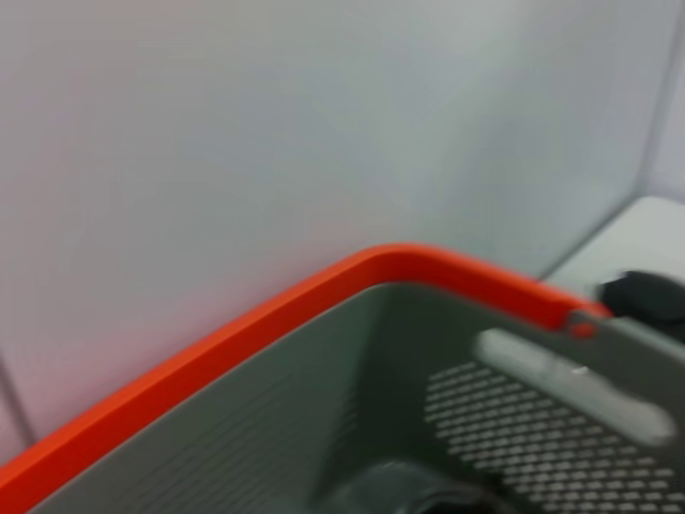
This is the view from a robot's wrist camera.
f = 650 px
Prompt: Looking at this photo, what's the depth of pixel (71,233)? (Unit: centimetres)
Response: Approx. 27.5 centimetres

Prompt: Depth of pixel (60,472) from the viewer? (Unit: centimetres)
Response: Approx. 28.6 centimetres

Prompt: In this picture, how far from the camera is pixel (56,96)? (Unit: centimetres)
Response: Approx. 24.9 centimetres

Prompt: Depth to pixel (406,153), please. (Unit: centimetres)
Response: Approx. 42.8 centimetres

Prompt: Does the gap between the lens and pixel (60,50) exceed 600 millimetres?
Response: No

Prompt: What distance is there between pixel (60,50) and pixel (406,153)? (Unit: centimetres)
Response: Approx. 23.7 centimetres

